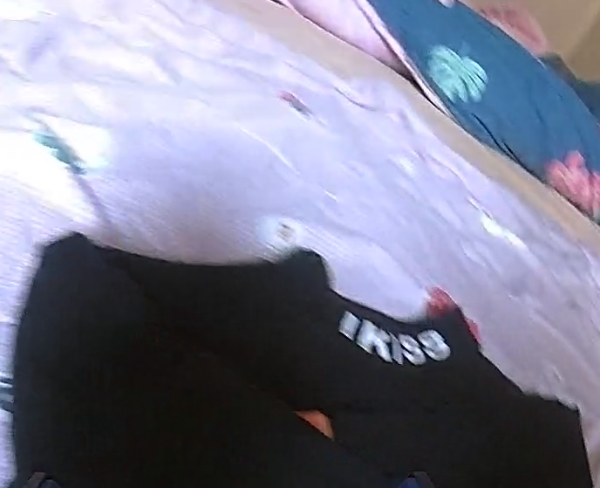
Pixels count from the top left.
Question: Check whether the spot at pixel (x=10, y=441) lies at a greater depth than the spot at pixel (x=593, y=388). Yes or no?
Answer: No.

Question: Check whether the spot at pixel (x=511, y=429) lies at a greater depth than the spot at pixel (x=325, y=432). Yes or no?
Answer: Yes.

Question: Check whether the spot at pixel (x=535, y=45) lies at a greater depth than the spot at pixel (x=138, y=292). Yes or no?
Answer: Yes.

Question: please estimate depth for the spot at pixel (x=566, y=10)
Answer: 251.3 centimeters.

Question: How far is the spot at pixel (x=593, y=388) from the spot at pixel (x=10, y=441)?
Answer: 54.4 centimeters.

Question: How much distance lies between the spot at pixel (x=566, y=10) and the spot at pixel (x=535, y=45), point to point?
Answer: 167.1 centimeters.

Question: Can you estimate how far the spot at pixel (x=138, y=292) is from the spot at pixel (x=511, y=429)?
Answer: 26.7 centimeters.

